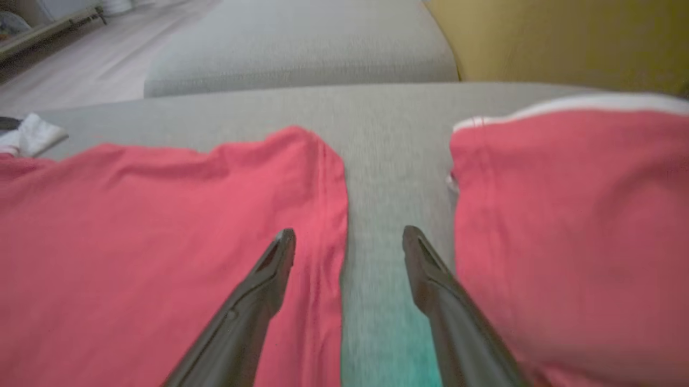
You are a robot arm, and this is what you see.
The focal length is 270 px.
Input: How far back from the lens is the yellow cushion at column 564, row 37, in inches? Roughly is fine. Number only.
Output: 12
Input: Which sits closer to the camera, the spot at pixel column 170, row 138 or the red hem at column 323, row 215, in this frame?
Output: red hem at column 323, row 215
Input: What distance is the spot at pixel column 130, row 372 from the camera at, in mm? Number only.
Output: 99
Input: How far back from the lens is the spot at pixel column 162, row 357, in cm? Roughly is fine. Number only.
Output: 10
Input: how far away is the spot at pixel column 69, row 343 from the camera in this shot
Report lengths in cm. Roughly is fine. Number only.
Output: 11
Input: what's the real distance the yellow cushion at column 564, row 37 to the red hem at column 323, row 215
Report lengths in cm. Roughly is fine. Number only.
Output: 40
